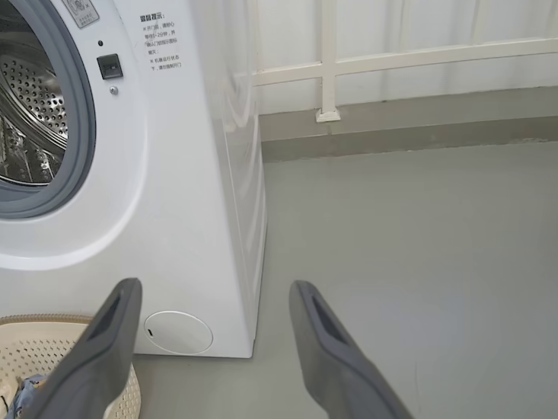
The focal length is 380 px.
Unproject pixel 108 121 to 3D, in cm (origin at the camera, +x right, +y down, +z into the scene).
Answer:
(-17.8, -9.4, 37.5)

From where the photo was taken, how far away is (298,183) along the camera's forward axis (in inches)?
41.15

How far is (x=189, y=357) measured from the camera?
1.928ft

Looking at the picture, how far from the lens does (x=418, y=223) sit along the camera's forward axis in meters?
0.853

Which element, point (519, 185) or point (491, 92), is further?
point (491, 92)

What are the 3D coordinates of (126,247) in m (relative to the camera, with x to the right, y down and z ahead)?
(-0.189, 0.047, 0.445)

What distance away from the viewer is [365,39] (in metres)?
1.125

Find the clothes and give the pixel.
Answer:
(14,411)

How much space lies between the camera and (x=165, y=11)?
30.3cm

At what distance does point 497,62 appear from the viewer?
4.023ft

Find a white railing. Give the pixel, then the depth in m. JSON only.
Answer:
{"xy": [440, 54], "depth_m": 1.103}

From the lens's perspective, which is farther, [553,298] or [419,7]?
[419,7]

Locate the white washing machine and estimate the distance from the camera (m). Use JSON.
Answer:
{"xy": [173, 183], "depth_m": 0.392}

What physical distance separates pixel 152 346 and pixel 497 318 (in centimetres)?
53.0

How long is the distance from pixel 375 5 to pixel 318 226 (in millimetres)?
635

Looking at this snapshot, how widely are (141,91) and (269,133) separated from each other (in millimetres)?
825

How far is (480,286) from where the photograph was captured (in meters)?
0.688

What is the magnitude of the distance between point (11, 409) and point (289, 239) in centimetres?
59.0

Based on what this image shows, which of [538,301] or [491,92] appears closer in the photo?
[538,301]

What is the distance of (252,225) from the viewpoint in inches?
23.52
